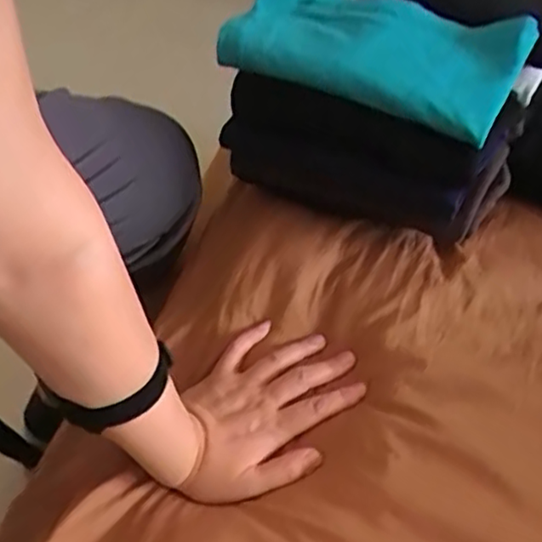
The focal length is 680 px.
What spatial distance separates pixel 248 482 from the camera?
0.508 metres

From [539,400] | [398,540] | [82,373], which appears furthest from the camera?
[539,400]

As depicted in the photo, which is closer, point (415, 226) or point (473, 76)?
point (473, 76)

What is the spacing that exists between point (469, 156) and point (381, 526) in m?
0.289

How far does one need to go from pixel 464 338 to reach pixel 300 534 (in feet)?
0.704

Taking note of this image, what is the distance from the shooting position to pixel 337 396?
53.7cm

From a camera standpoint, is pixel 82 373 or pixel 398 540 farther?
pixel 398 540

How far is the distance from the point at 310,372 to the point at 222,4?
44.3 centimetres

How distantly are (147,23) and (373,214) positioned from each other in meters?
0.422

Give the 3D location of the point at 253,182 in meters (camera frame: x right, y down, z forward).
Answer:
(-0.016, -0.082, 0.638)

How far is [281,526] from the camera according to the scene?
47.5 centimetres

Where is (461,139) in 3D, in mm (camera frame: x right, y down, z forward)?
(150, -103, 537)

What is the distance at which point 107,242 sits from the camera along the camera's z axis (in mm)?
378

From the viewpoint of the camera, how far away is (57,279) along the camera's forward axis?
1.177 ft

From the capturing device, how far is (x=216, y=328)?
0.608m

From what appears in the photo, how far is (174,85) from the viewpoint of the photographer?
32.67 inches

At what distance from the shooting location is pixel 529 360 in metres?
0.537

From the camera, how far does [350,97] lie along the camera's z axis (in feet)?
1.807

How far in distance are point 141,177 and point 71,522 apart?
313mm

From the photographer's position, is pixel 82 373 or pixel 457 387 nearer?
pixel 82 373

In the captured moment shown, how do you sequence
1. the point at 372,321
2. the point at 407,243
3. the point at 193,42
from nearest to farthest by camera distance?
the point at 372,321 < the point at 407,243 < the point at 193,42

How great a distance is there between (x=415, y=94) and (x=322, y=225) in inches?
5.41

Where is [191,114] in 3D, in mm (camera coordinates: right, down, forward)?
(-96, -188, 826)
